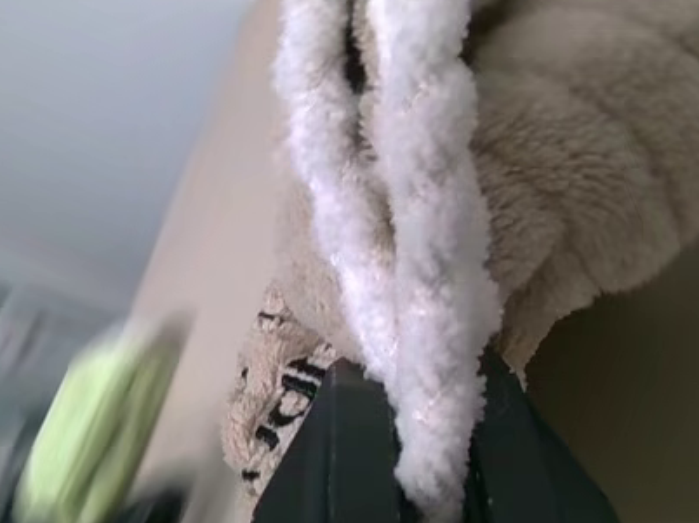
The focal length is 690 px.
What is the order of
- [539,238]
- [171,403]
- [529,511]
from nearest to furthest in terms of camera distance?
[529,511]
[539,238]
[171,403]

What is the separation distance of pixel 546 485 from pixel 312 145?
0.045 metres

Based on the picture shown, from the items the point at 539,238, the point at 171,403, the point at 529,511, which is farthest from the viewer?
the point at 171,403

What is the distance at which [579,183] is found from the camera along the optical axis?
85 millimetres

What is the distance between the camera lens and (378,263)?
7.4cm

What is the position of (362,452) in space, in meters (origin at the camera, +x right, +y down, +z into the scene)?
(0.001, 0.018, 0.063)

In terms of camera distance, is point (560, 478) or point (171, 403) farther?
point (171, 403)

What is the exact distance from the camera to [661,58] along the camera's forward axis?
0.285 ft

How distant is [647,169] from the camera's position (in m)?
0.087

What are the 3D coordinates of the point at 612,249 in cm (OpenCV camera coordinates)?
(3.4, -0.1, 8.9)

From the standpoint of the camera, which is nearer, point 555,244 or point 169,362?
point 555,244

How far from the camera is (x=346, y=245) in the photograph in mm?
76

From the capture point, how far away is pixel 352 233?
76 mm

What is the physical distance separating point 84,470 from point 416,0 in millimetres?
468

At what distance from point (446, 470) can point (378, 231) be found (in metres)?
0.026

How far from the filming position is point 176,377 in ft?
1.585

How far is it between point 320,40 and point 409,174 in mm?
27

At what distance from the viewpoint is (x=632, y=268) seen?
9.1 cm

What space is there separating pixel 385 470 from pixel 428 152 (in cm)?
3.0

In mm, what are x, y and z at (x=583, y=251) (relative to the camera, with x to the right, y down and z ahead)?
(30, -1, 88)

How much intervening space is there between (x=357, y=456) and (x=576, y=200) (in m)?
0.044

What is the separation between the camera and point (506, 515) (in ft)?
0.193

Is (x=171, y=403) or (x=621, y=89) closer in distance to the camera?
(x=621, y=89)
